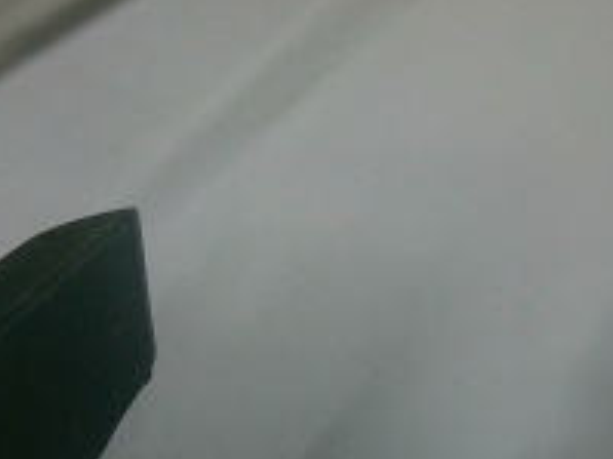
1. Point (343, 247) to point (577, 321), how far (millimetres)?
55
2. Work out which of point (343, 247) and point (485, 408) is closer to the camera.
point (485, 408)
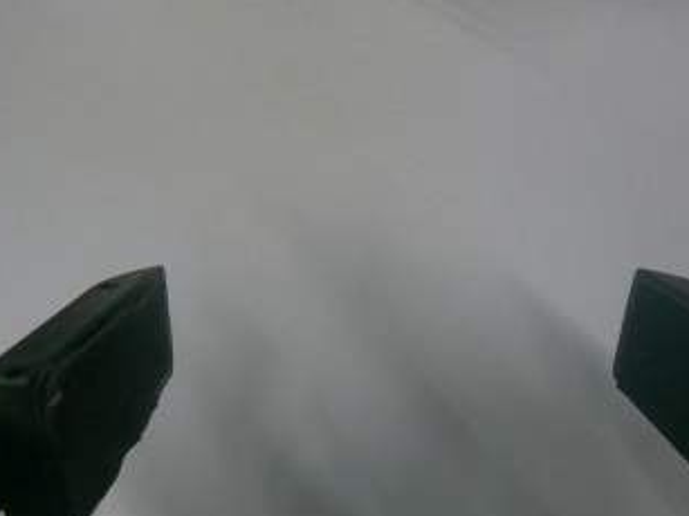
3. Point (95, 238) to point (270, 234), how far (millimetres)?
58
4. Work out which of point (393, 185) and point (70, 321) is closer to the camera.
point (70, 321)
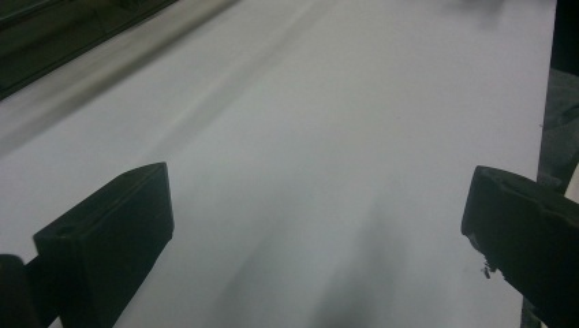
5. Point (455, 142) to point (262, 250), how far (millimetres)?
135
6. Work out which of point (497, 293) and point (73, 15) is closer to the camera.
point (497, 293)
